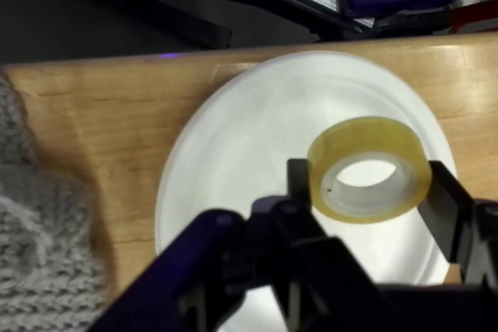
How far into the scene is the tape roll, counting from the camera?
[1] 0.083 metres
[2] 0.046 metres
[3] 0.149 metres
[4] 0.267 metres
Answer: 3
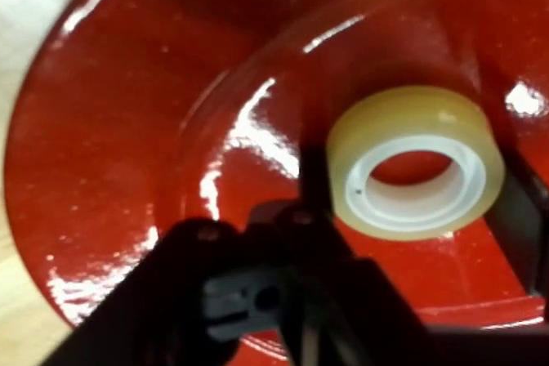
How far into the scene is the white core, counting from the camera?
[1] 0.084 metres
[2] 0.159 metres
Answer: 2
